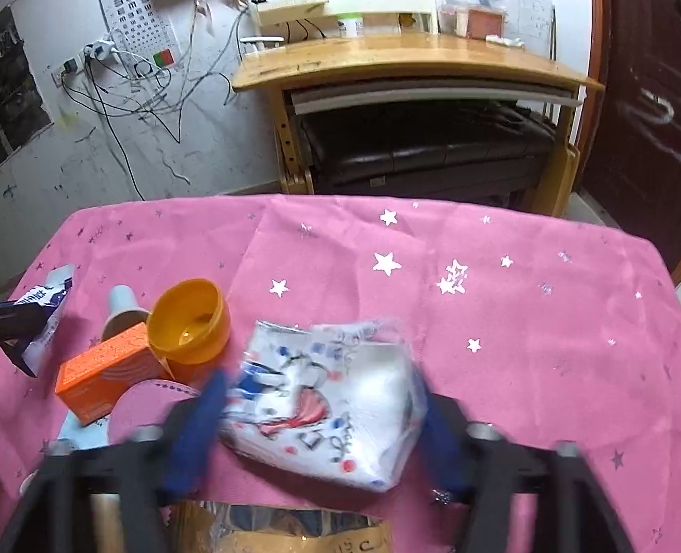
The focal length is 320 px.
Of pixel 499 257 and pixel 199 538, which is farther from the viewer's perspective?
pixel 499 257

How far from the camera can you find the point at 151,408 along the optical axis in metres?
0.100

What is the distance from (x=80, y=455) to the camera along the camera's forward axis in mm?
53

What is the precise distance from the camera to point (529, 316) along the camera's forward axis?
0.135 m

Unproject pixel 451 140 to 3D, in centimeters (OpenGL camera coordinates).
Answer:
(32.8, 39.6, -82.5)

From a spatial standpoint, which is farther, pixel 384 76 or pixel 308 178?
pixel 308 178

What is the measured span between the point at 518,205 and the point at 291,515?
4.481ft

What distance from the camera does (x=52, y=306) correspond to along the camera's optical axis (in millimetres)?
130

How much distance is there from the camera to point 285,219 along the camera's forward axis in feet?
0.645

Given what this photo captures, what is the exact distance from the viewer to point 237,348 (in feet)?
0.457

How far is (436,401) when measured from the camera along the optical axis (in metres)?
0.092

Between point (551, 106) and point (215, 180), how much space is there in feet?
6.014

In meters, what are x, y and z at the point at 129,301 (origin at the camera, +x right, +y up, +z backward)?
(-0.116, -0.013, -0.147)

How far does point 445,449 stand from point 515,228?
14.8cm

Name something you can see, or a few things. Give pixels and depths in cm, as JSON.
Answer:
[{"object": "printed tissue pack", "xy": [333, 399], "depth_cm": 9.6}, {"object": "tablecloth", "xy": [519, 301], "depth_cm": 14.2}, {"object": "orange box", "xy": [106, 378], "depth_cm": 10.2}, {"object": "yellow cup", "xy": [191, 324], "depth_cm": 13.7}]

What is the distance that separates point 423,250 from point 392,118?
0.934 meters

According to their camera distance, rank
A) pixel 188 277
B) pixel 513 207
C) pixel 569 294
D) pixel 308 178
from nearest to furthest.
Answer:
pixel 569 294, pixel 188 277, pixel 308 178, pixel 513 207

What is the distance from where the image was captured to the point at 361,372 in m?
0.101
